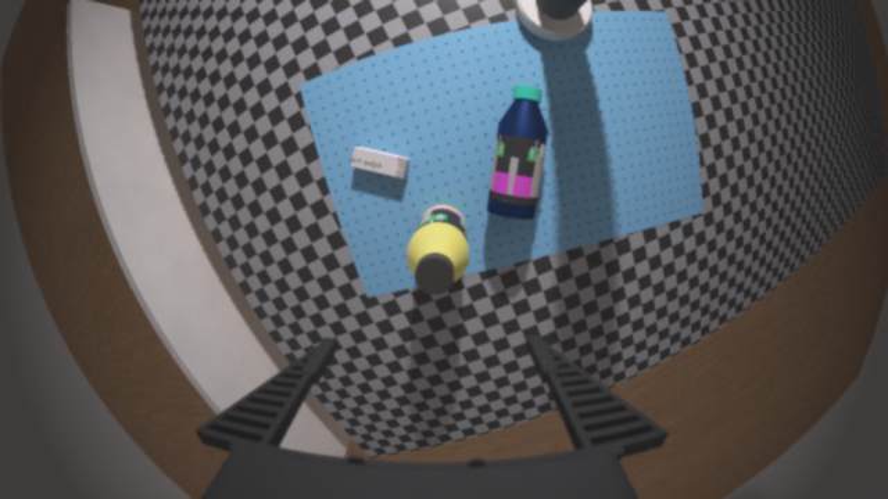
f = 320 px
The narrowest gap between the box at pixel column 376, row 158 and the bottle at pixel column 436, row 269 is 46 mm.
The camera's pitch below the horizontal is 72°.
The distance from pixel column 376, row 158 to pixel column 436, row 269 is 167 mm.
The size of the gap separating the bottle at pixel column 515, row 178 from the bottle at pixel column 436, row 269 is 28 mm.
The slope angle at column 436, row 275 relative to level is 0°.
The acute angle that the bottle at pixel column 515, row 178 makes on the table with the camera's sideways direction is 83°.
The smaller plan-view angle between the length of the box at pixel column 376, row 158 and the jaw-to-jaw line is 16°.
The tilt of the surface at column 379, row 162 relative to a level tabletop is 0°.
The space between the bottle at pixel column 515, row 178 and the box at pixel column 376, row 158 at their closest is 91 mm.
